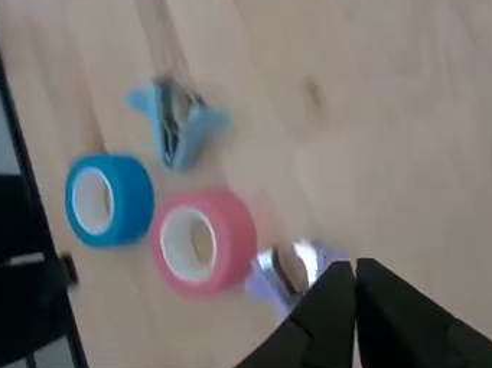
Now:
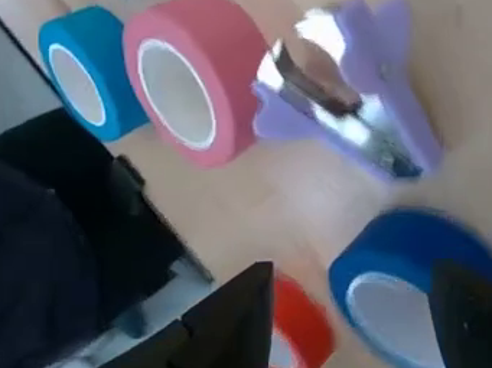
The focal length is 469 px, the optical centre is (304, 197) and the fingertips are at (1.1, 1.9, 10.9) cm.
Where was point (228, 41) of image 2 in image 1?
[241, 229]
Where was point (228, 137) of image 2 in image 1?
[216, 283]
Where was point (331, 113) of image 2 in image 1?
[288, 292]
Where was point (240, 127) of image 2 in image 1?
[225, 280]
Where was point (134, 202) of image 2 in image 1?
[48, 294]
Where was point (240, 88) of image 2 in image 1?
[236, 258]
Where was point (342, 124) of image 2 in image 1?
[294, 301]
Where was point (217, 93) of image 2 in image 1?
[224, 255]
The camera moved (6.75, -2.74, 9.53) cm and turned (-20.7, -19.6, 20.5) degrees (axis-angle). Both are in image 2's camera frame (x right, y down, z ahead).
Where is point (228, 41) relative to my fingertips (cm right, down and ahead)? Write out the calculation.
In image 1: (241, 229)
Lens distortion: small
Corrected for the turn = (241, 229) rotated by (20.7, 19.6, -20.5) degrees = (386, 48)
Disparity in x = 386 - 228 = 158 px
Pixels from centre = 386 - 304 = 82 px
Depth = (focal length * move right - pixels from centre * move ahead) / disparity = (469 * 6.75 - 82 * 9.53) / 158 = (3165.75 - 781.46) / 158 = 2384.29 / 158 = 15.1 cm
Right of the camera = (x - centre x) * depth / focal length = (228 - 304) * 15.1 / 469 = -2.4 cm
Down from the camera = (y - centre y) * depth / focal length = (41 - 197) * 15.1 / 469 = -5.0 cm
Offset = (right, down, depth) - fingertips = (-2.4, -5.0, 15.1) - (1.1, 1.9, 10.9) = (-3.5, -6.9, 4.2) cm
If I closed now, would that point be between the fingertips? no
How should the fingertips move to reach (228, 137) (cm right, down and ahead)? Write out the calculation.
In image 1: (216, 283)
Lens distortion: small
Corrected for the turn = (216, 283) rotated by (20.7, 19.6, -20.5) degrees = (381, 110)
Disparity in x = 381 - 228 = 153 px
Pixels from centre = 381 - 304 = 77 px
Depth = (focal length * move right - pixels from centre * move ahead) / disparity = (469 * 6.75 - 77 * 9.53) / 153 = (3165.75 - 733.81) / 153 = 2431.94 / 153 = 15.9 cm
Right of the camera = (x - centre x) * depth / focal length = (228 - 304) * 15.9 / 469 = -2.6 cm
Down from the camera = (y - centre y) * depth / focal length = (137 - 197) * 15.9 / 469 = -2.0 cm
Offset = (right, down, depth) - fingertips = (-2.6, -2.0, 15.9) - (1.1, 1.9, 10.9) = (-3.7, -3.9, 5.0) cm
If I closed now, would that point be between the fingertips? no
